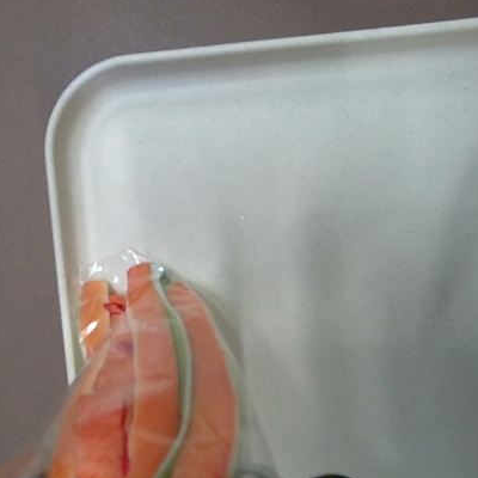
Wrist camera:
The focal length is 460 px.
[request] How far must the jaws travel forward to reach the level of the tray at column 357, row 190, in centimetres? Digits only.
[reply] 3.1
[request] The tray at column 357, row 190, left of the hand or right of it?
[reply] right
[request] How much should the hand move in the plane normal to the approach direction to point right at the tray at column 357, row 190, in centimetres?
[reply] right: 7.2, up: 8.5
